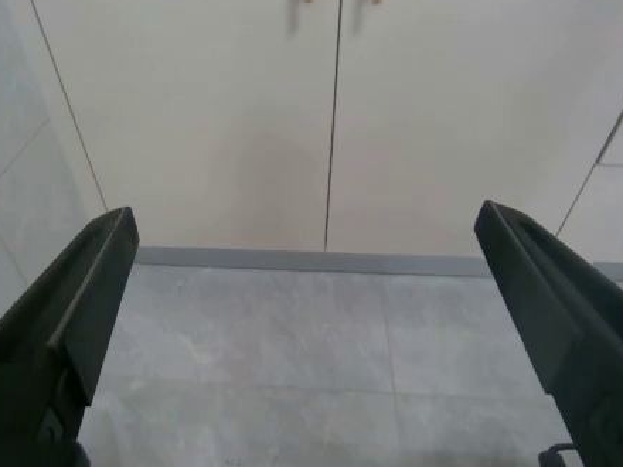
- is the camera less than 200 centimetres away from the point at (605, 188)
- yes
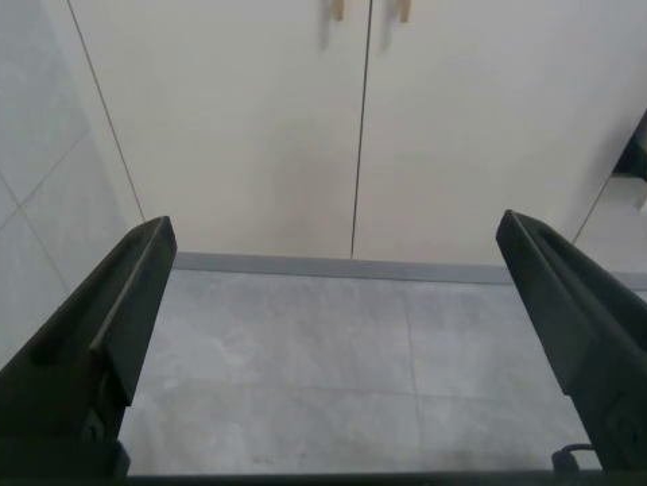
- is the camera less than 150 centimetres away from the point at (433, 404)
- yes
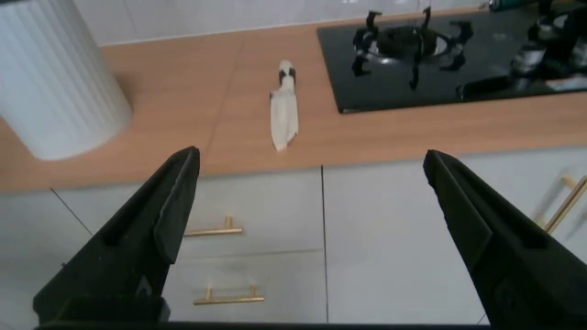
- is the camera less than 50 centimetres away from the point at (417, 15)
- no
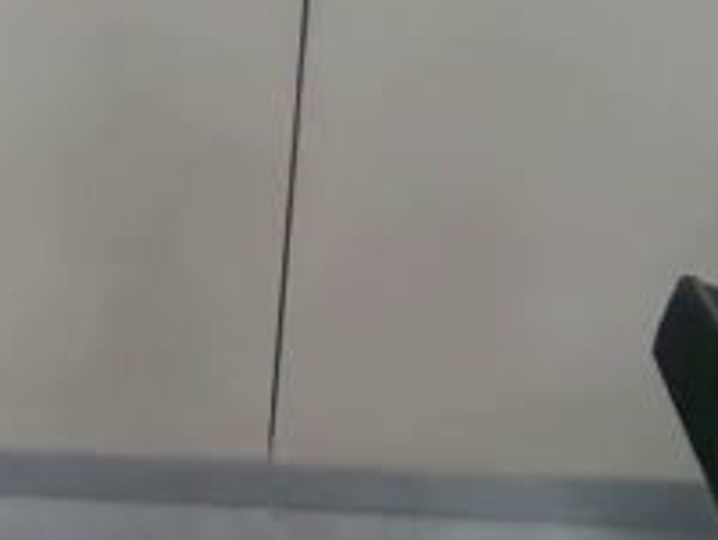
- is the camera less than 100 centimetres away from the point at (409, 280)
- yes
